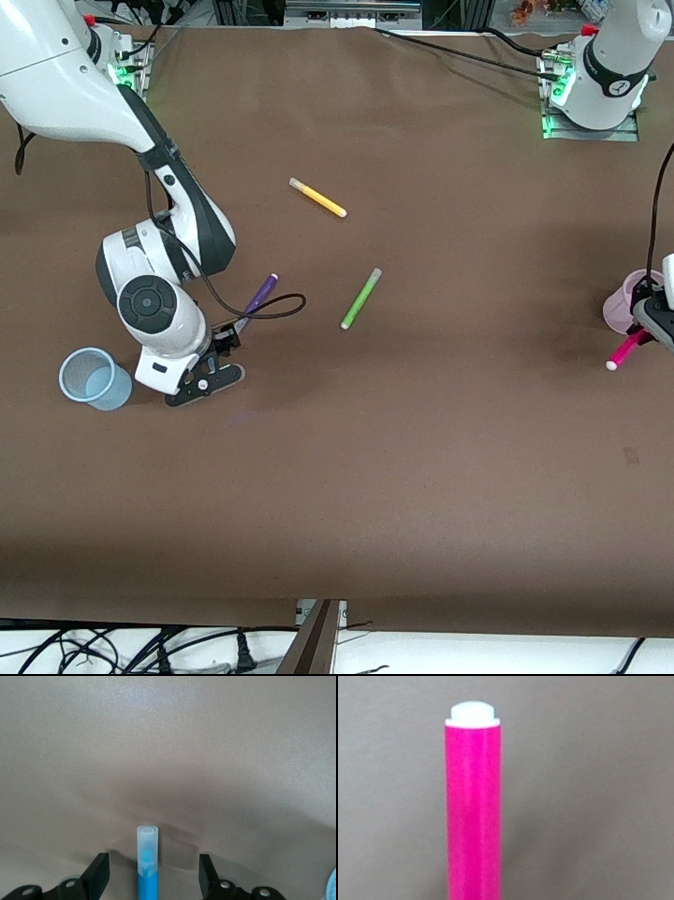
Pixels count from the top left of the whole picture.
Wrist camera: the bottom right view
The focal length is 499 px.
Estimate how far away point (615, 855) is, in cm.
35.9
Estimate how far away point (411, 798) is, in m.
0.34
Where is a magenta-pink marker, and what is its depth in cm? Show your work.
Location: (474, 824)
Edges: (449, 885), (500, 885)
Apparent size = 500 − 449 = 51 px
True size ≈ 1.4 cm
Depth = focal length × true size ÷ apparent size = 499 × 1.4 ÷ 51 = 13.7 cm
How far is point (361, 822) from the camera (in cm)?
33.7
